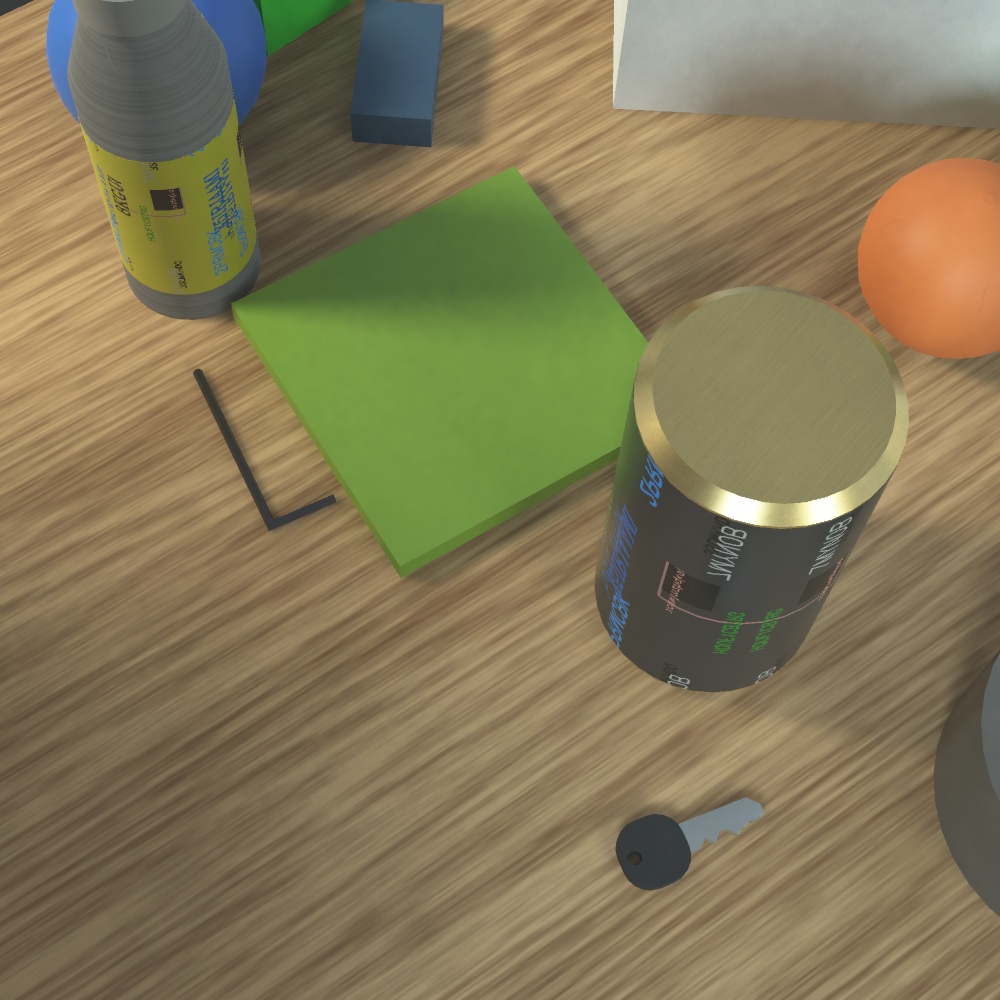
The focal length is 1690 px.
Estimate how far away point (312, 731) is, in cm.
48.7
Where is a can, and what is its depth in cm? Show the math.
Location: (743, 483)
Endpoints: (624, 431), (853, 546)
Apparent span = sqrt((853 - 624)^2 + (546 - 431)^2) = 256 px
Actual span: about 6.4 cm
Depth = focal length * actual span / apparent span = 1690 * 6.4 / 256 = 42.2 cm
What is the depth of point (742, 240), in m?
0.567
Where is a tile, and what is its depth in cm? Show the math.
Location: (451, 366)
Endpoints: (314, 441), (602, 283)
Apparent span = sqrt((602 - 314)^2 + (441 - 283)^2) = 328 px
Actual span: about 10.8 cm
Depth = focal length * actual span / apparent span = 1690 * 10.8 / 328 = 55.6 cm
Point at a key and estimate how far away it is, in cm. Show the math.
Location: (676, 842)
Endpoints: (620, 865), (761, 808)
Apparent span = sqrt((761 - 620)^2 + (865 - 808)^2) = 152 px
Actual span: about 4.4 cm
Depth = focal length * actual span / apparent span = 1690 * 4.4 / 152 = 48.9 cm
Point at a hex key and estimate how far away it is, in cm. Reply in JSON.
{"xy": [246, 469], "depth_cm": 52.0}
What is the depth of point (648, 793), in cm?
48.2
